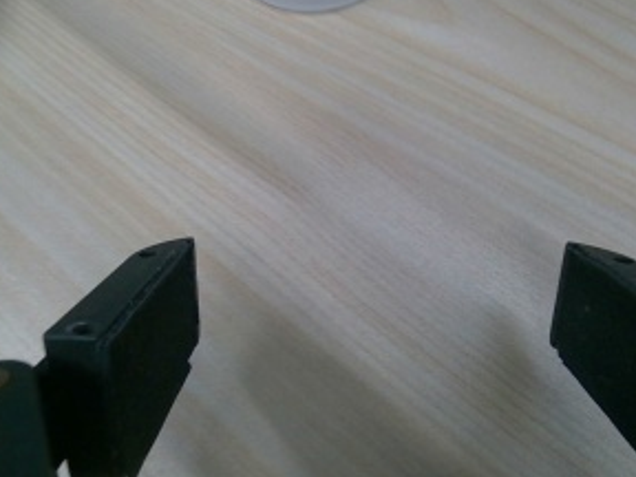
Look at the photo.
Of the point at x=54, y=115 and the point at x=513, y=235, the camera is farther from the point at x=54, y=115.
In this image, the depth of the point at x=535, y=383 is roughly 10.9 centimeters.
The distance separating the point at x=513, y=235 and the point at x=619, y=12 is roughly 8.7 centimeters.
